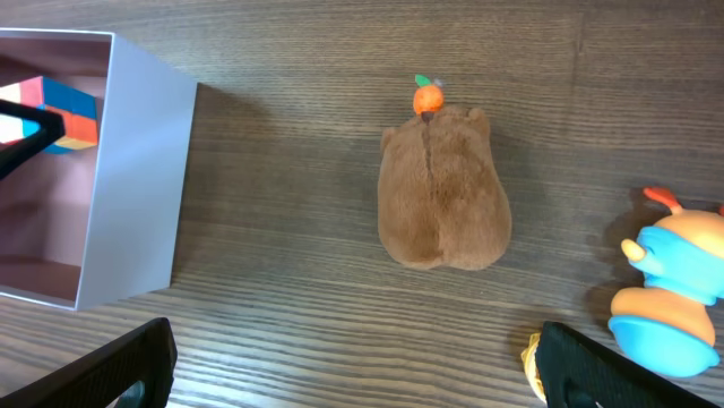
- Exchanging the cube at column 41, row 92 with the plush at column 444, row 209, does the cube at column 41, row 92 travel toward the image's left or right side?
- right
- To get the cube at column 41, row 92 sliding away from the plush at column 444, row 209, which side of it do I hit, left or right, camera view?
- right
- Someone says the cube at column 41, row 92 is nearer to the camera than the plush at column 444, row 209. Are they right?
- no
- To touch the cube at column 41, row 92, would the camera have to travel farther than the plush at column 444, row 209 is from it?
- yes
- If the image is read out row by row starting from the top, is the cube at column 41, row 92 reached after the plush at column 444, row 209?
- no
